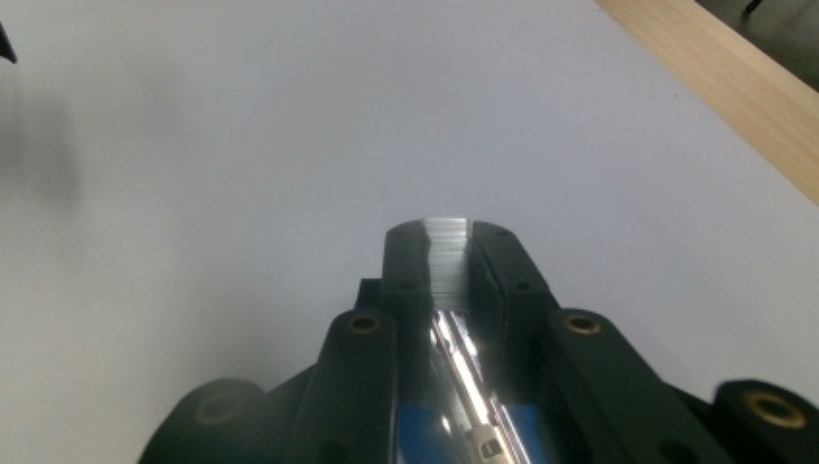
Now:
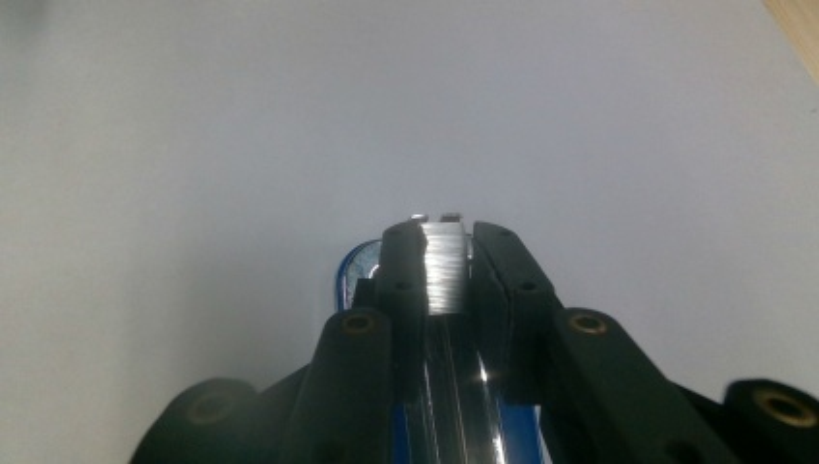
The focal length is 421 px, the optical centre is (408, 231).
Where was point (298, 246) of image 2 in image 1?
[316, 303]
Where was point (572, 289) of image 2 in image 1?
hidden
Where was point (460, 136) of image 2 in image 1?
[416, 187]
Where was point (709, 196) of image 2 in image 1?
[615, 179]
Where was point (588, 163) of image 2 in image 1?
[517, 180]
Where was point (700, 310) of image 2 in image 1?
[628, 267]
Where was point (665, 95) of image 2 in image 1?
[563, 113]
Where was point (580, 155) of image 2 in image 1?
[510, 176]
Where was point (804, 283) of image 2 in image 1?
[700, 225]
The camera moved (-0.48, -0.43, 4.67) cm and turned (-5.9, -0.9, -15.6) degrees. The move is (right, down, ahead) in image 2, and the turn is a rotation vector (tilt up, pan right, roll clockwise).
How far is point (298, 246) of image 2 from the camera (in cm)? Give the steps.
Match in image 1: (316, 303)
Lens distortion: small
Without the rotation = (316, 303) rotated by (5.9, 0.9, 15.6) degrees = (314, 233)
Disparity in x = 314 - 298 = 16 px
Pixels from centre = 314 - 408 = -94 px
Depth = (focal length * move right - pixels from centre * move ahead) / disparity = (421 * (-0.48) - (-94) * 4.67) / 16 = (-202.08 - (-438.98)) / 16 = 236.9 / 16 = 14.8 cm
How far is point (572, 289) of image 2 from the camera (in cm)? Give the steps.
Match in image 1: hidden, so can't triangulate
Estimated depth ≈ 15.2 cm
